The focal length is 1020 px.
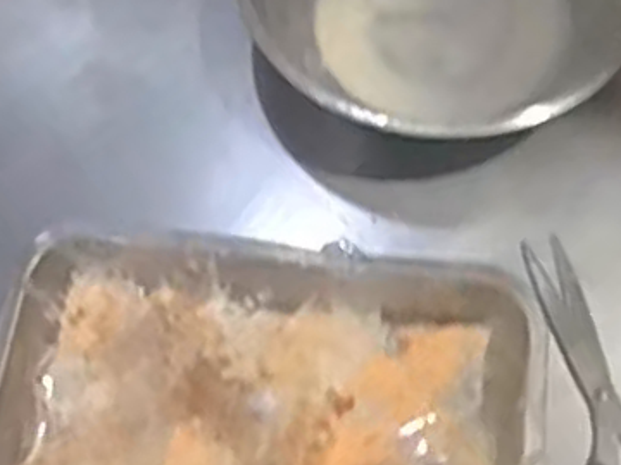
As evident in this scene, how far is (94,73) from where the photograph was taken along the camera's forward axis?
0.693 metres

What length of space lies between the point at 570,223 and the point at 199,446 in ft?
0.851

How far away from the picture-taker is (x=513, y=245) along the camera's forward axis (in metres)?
0.626

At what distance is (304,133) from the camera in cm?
61.9

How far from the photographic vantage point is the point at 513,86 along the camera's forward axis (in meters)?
0.649

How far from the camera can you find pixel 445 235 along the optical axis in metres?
0.630

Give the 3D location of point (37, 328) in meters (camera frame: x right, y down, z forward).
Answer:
(-0.155, 0.053, 0.592)

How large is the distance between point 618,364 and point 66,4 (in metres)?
0.439

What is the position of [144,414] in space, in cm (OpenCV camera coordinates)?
(-9.5, 10.2, 59.7)

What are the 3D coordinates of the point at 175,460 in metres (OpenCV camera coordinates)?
(-0.075, 0.126, 0.587)

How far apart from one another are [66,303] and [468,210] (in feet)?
0.821

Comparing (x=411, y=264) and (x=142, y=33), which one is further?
(x=142, y=33)

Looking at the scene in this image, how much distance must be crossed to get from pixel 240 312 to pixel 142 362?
0.063 m

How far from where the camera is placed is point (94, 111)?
68.8 cm

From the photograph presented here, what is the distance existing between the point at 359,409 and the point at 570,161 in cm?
20.6

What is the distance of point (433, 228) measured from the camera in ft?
2.070

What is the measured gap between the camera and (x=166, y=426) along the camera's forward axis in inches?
23.43

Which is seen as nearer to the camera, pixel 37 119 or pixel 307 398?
pixel 307 398

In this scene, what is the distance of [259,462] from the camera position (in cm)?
58.5

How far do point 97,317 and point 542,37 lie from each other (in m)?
0.331

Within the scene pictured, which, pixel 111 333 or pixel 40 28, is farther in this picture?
pixel 40 28
